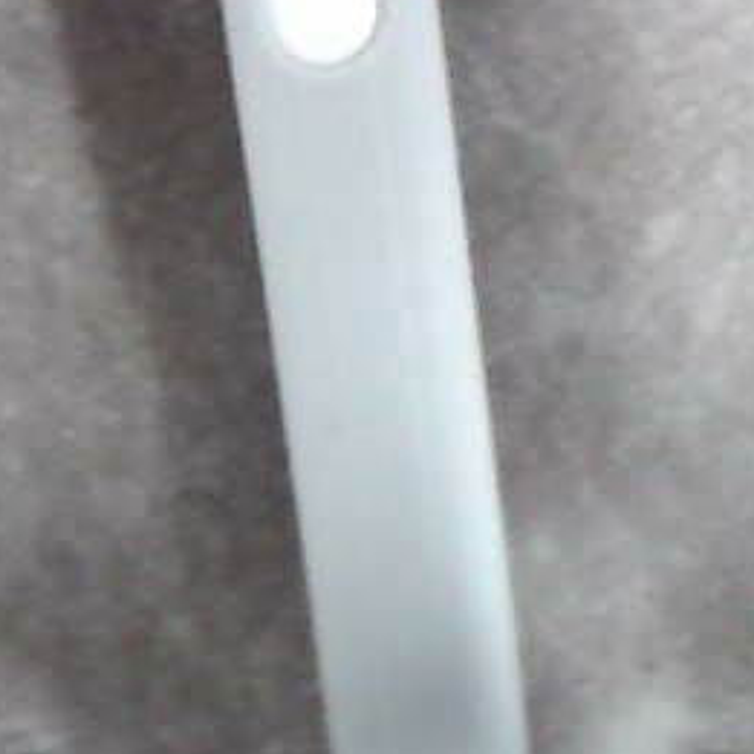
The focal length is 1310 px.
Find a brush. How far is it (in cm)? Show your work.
Pixel: (397, 599)
Endpoints: (303, 551), (504, 523)
Size in pixels = √((504 - 303)² + (551 - 523)²) = 203 px
Real size ≈ 1.9 cm
Distance from the camera = focal length · real size / size in pixels = 1310 · 1.9 / 203 = 12.3 cm
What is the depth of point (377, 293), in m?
0.116
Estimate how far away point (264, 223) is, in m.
0.117
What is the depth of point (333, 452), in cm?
11.8
